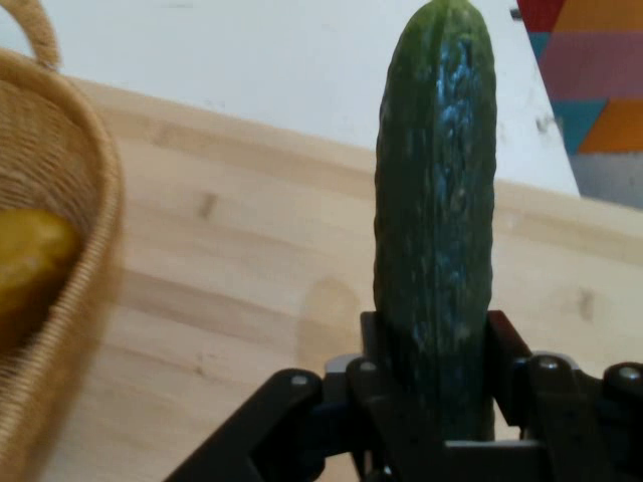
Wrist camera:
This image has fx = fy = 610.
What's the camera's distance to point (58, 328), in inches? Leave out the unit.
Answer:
11.0
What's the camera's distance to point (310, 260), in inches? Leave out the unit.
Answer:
15.4
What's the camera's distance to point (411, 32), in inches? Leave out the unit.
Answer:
6.2
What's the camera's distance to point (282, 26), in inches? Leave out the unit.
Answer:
20.7
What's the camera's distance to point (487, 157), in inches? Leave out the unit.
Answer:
6.2
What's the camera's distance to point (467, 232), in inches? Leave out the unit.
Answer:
6.1
